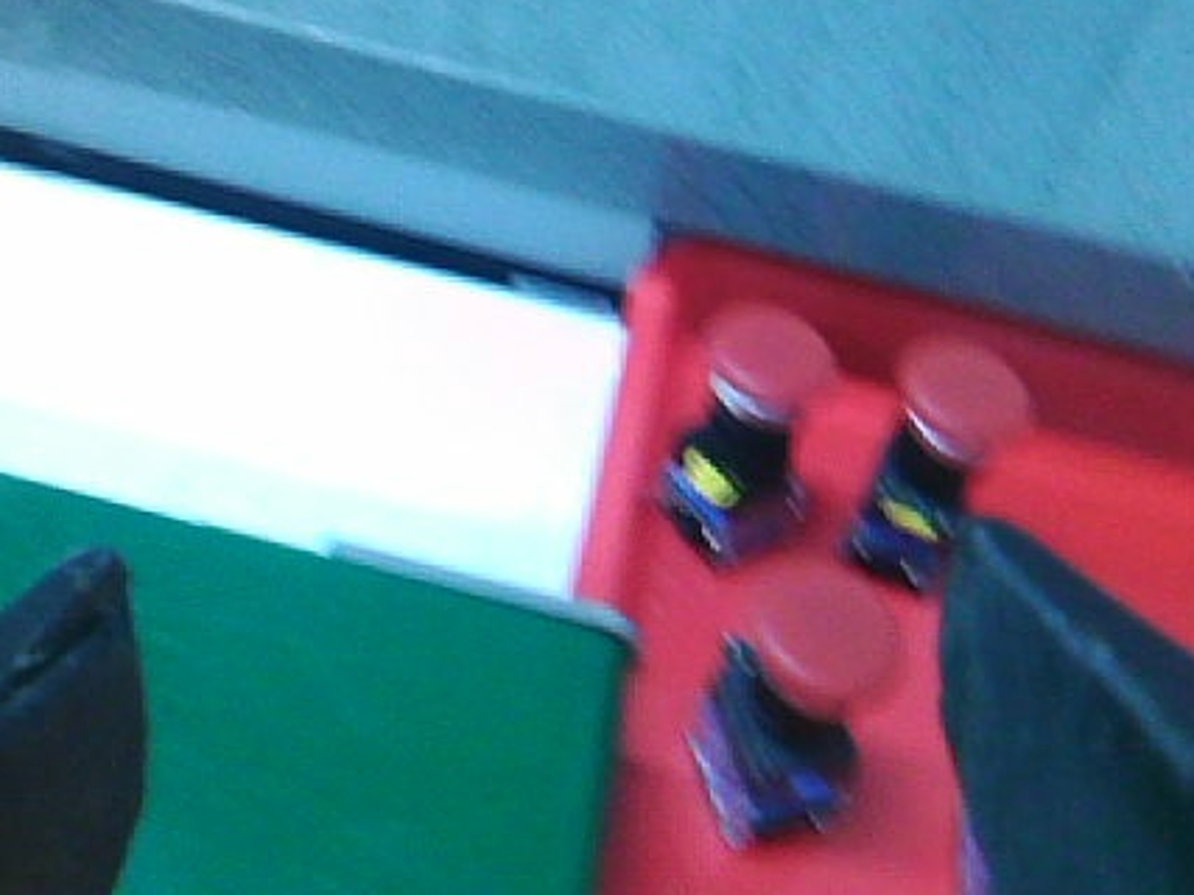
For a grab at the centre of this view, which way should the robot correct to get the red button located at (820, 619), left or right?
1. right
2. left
1
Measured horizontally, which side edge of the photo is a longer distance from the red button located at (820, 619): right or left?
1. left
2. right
1
